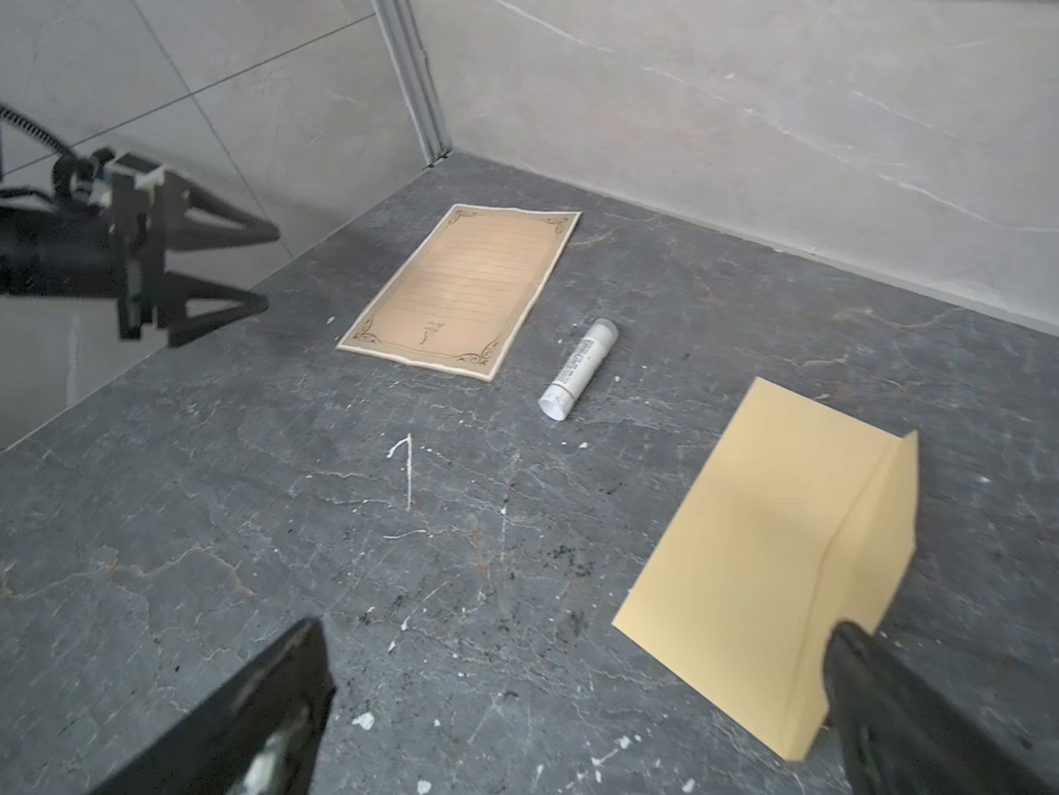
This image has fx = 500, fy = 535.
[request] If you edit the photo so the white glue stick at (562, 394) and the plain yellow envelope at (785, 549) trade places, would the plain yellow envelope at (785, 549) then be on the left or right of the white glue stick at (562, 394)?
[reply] left
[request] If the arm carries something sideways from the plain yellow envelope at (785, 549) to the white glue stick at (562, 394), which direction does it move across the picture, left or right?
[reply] left
